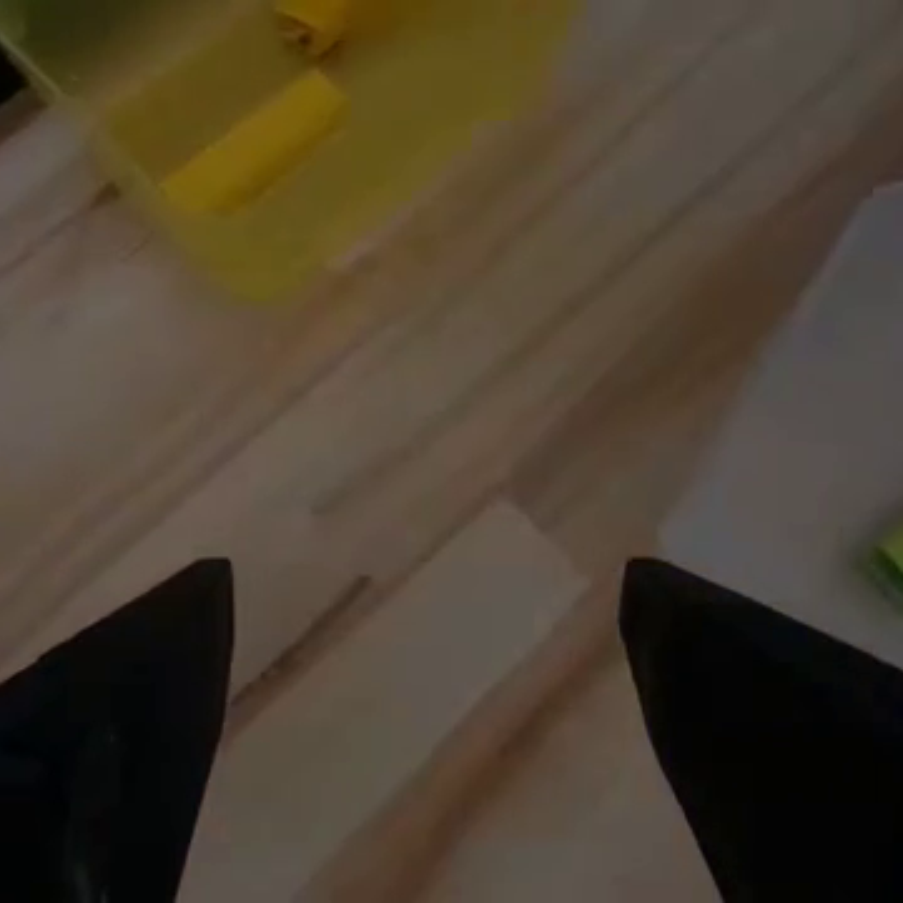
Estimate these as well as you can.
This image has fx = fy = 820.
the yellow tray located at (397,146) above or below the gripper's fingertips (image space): Above.
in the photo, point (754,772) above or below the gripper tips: Below.
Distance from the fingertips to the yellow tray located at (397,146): 24 cm.
